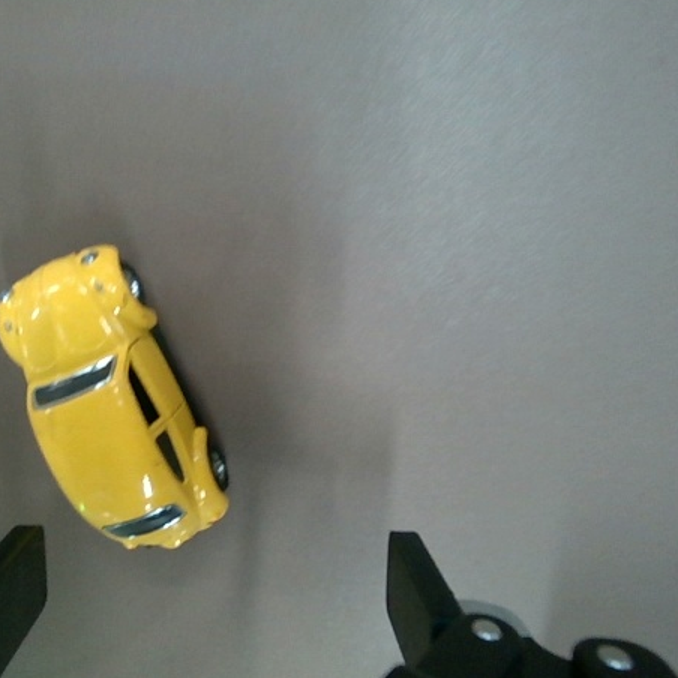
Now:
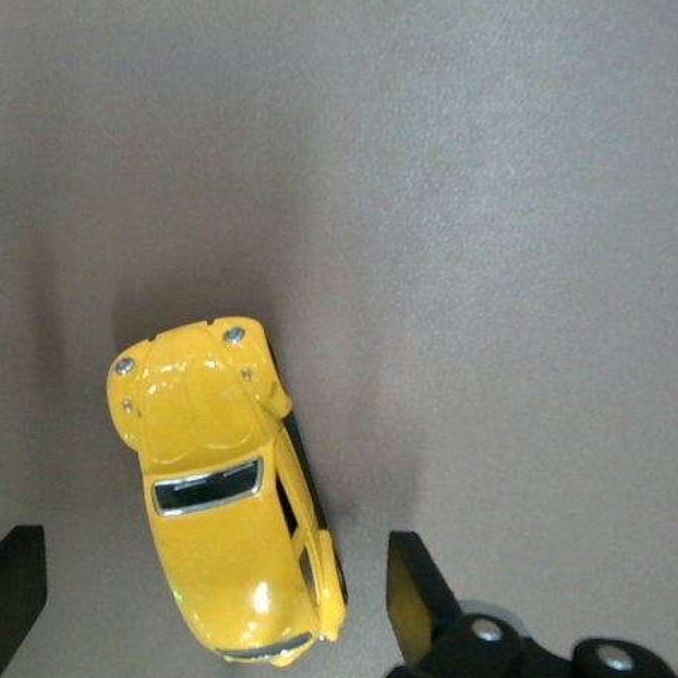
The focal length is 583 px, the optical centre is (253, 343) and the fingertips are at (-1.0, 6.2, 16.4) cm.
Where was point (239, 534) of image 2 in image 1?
[98, 417]
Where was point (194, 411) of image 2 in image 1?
[59, 324]
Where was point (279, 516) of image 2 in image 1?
[131, 400]
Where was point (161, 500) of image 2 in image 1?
[38, 400]
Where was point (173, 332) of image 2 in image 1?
[46, 264]
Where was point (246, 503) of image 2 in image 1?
[102, 391]
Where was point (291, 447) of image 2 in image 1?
[161, 357]
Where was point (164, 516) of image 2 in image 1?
[39, 411]
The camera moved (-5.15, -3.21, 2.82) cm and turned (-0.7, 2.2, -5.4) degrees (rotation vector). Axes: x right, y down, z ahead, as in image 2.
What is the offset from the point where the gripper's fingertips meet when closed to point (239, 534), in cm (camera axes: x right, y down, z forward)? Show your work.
In image 1: (98, 417)
Lens distortion: small
Corrected for the turn = (98, 417) rotated by (0.7, -2.2, 5.4) degrees = (68, 394)
Disparity in x = 68 - 239 = -171 px
Pixels from centre = 68 - 253 = -185 px
Depth = (focal length × move right - pixels from centre × move ahead) / disparity = (583 × (-5.15) - (-185) × 2.82) / (-171) = (-3002.45 - (-521.7)) / (-171) = -2480.75 / (-171) = 14.5 cm
Right of the camera = (x - centre x) × depth / focal length = (239 - 253) × 14.5 / 583 = -0.3 cm
Down from the camera = (y - centre y) × depth / focal length = (534 - 343) × 14.5 / 583 = 4.8 cm
From the fingertips = (right, down, depth) - fingertips = (-0.3, 4.8, 14.5) - (-1.0, 6.2, 16.4) = (0.7, -1.4, -1.9) cm
Between the fingers? maybe
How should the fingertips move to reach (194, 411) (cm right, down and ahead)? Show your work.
In image 1: (59, 324)
Lens distortion: small
Corrected for the turn = (59, 324) rotated by (0.7, -2.2, 5.4) degrees = (37, 297)
Disparity in x = 37 - 194 = -157 px
Pixels from centre = 37 - 253 = -216 px
Depth = (focal length × move right - pixels from centre × move ahead) / disparity = (583 × (-5.15) - (-216) × 2.82) / (-157) = (-3002.45 - (-609.12)) / (-157) = -2393.33 / (-157) = 15.2 cm
Right of the camera = (x - centre x) × depth / focal length = (194 - 253) × 15.2 / 583 = -1.5 cm
Down from the camera = (y - centre y) × depth / focal length = (411 - 343) × 15.2 / 583 = 1.8 cm
From the fingertips = (right, down, depth) - fingertips = (-1.5, 1.8, 15.2) - (-1.0, 6.2, 16.4) = (-0.5, -4.4, -1.2) cm
Between the fingers? no
